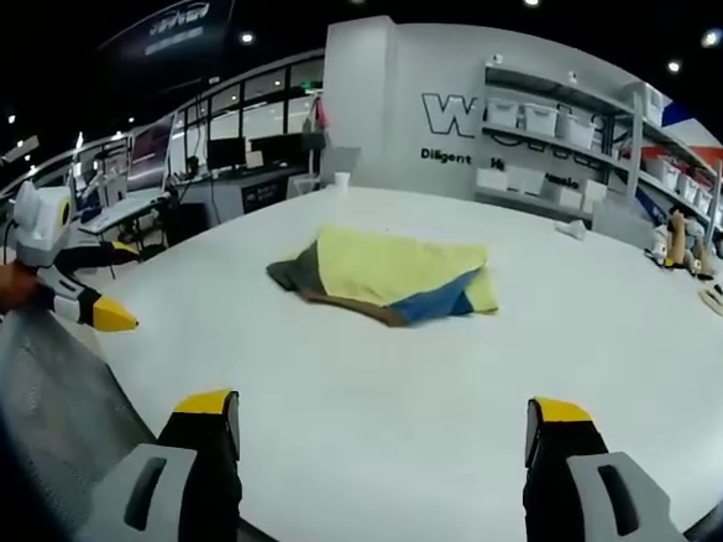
Prompt: i need the depth for point (502, 255)
Response: 0.510 m

Prompt: Of the two, point (281, 317) and point (451, 374), which is closest to the camera?
Response: point (451, 374)

Prompt: Depth of point (446, 166) from the viewer?
Response: 2.479 m

Prompt: Checking: how far is point (197, 191) from point (446, 166)?
Response: 2.592 m

